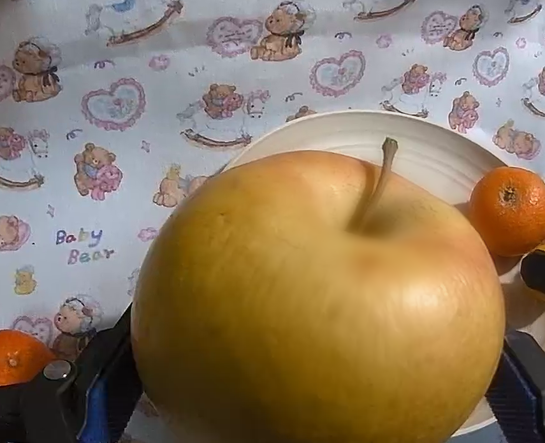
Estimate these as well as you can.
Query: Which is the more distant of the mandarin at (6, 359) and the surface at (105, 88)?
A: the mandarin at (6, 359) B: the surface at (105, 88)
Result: B
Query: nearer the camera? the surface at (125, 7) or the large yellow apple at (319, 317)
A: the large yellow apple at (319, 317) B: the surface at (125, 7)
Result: A
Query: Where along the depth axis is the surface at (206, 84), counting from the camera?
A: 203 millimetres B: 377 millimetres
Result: A
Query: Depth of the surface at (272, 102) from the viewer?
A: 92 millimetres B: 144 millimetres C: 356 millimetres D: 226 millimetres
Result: D
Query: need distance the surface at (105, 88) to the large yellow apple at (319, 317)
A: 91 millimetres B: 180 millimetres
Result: B
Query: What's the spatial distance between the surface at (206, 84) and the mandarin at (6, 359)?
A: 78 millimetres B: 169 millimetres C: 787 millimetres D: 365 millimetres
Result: B
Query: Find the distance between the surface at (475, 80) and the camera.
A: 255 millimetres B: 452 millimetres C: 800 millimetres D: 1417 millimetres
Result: A
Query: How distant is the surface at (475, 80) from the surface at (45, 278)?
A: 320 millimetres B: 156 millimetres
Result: A
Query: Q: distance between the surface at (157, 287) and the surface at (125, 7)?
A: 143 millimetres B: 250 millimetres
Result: A
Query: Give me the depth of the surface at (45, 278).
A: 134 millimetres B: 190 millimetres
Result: B
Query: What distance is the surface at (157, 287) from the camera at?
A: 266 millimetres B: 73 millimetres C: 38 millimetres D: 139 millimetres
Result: B
